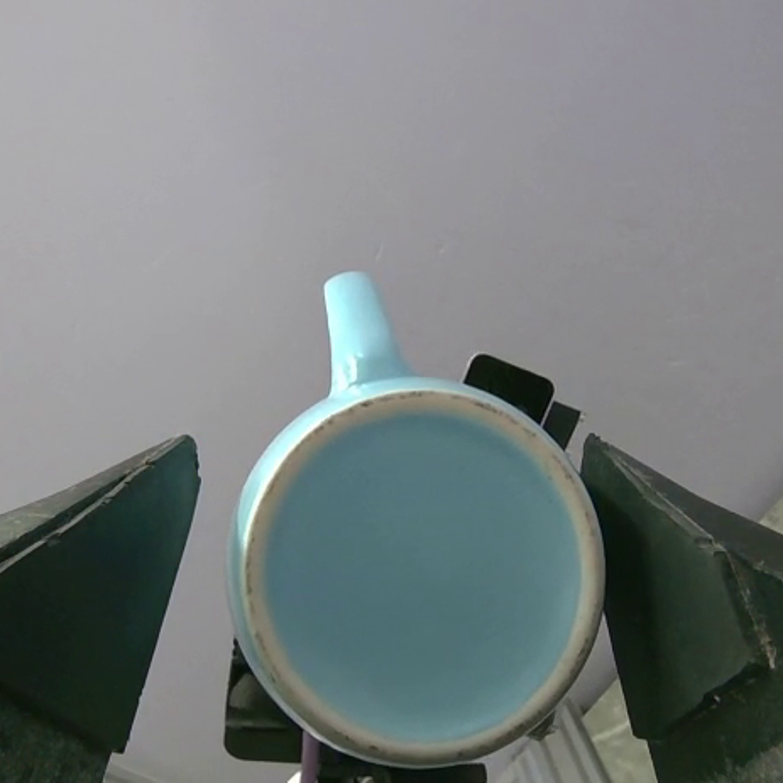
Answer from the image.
> In 3D, how far are the fingertips from the glossy light-blue ceramic mug at (421, 589) in inches? Leave out the unit.
1.9
